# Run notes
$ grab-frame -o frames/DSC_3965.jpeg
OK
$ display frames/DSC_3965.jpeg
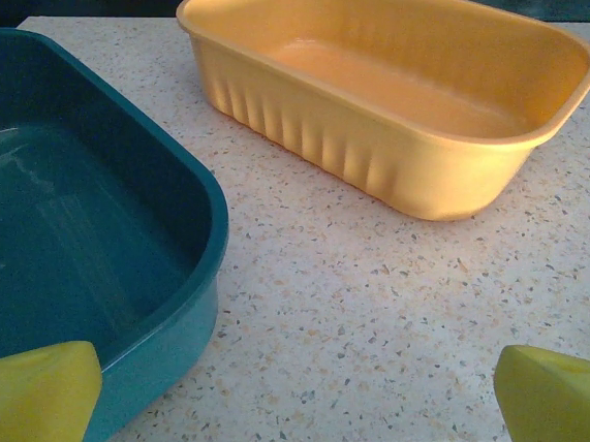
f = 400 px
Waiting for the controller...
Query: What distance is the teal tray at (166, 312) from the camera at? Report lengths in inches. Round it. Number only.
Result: 4
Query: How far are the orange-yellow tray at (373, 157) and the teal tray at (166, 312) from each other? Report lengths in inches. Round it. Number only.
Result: 5
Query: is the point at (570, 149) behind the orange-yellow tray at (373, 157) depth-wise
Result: Yes
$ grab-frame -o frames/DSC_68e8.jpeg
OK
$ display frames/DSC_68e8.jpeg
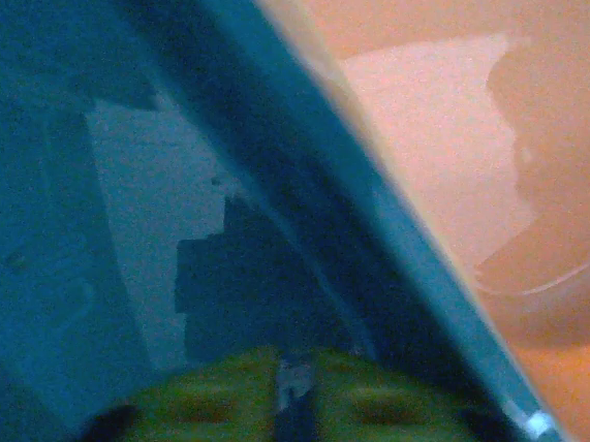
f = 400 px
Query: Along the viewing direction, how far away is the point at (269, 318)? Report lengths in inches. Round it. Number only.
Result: 4
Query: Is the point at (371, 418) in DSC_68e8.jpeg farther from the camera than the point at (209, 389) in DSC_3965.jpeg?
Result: No
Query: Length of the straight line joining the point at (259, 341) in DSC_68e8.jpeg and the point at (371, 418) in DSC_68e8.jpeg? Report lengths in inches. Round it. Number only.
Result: 2
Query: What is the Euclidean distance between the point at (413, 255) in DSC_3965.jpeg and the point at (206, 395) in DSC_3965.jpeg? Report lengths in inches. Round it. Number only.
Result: 5
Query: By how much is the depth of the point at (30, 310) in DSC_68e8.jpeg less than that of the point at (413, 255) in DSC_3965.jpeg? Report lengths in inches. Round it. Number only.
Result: 4
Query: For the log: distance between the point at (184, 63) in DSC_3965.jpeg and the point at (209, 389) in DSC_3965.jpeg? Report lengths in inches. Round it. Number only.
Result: 11
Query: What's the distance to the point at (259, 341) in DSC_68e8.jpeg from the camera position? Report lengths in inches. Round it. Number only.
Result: 4
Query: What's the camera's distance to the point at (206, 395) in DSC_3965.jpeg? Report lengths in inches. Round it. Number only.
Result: 6
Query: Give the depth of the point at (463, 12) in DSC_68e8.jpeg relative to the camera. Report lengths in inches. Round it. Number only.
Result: 5
